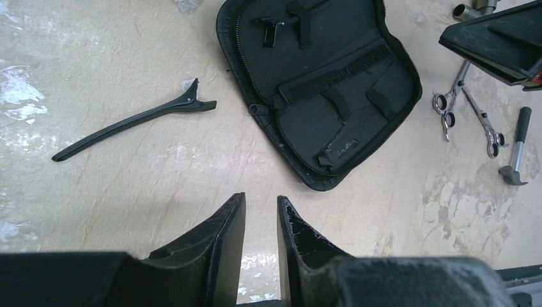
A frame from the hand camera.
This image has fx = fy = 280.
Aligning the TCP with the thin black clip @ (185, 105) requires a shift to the left.
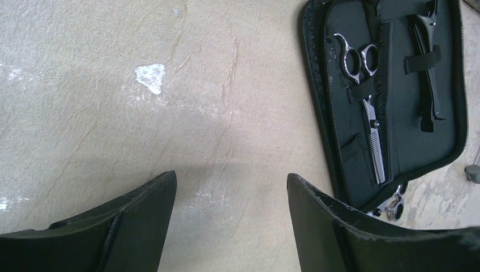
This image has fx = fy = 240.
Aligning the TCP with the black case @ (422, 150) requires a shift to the right.
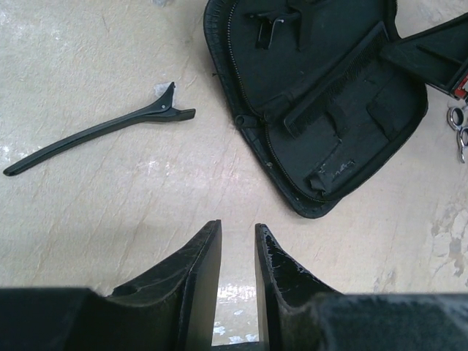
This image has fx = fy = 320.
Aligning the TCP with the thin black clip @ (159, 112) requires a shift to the left.
